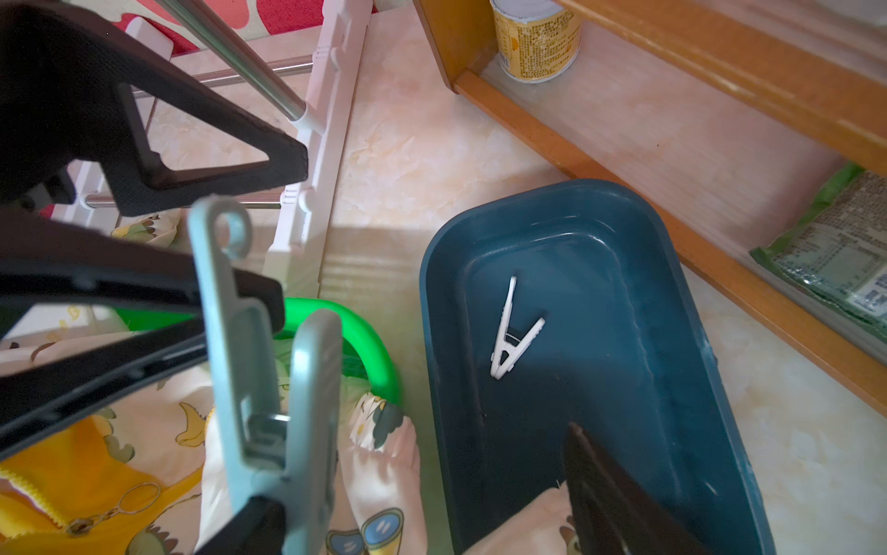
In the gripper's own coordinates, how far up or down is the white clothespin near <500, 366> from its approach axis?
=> down: 0.095m
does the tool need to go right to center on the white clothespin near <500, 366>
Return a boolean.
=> true
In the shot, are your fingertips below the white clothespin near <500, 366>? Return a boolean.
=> true
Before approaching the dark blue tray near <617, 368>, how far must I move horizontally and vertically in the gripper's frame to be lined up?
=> right: 0.130m; down: 0.083m
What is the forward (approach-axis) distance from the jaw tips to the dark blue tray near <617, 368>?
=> 0.119m
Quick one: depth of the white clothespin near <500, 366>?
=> 0.256m
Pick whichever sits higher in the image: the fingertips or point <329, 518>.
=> the fingertips
